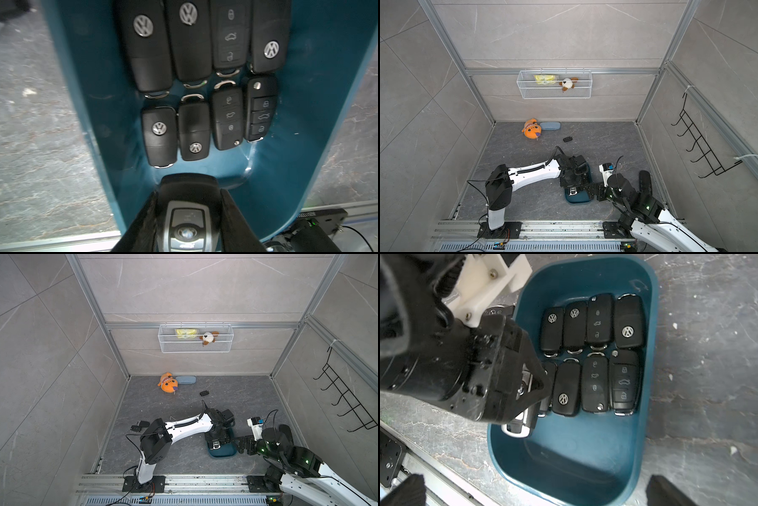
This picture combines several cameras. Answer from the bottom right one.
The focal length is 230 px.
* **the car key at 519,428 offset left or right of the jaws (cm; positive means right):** -2.0
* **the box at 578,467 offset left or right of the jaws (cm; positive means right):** 4.4
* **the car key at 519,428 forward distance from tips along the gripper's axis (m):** 0.104
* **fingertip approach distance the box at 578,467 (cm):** 12.2
